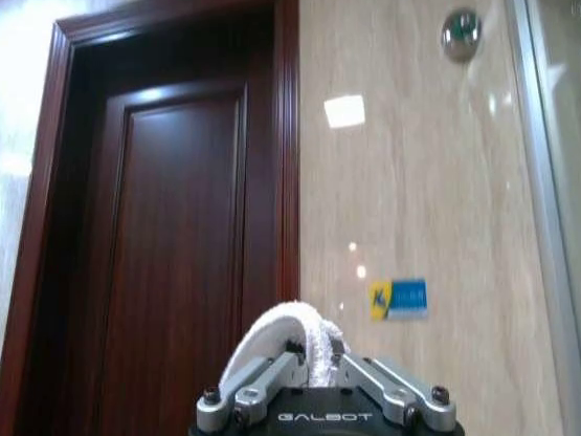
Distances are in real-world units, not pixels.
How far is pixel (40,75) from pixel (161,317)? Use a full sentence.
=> Going straight from pixel (40,75) to pixel (161,317) covers 78.7 centimetres.
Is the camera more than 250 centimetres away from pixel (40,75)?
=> nope
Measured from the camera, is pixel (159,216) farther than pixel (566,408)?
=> yep
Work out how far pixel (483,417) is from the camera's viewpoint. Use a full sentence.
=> Along the camera's viewing axis, pixel (483,417) is 63.0 centimetres out.
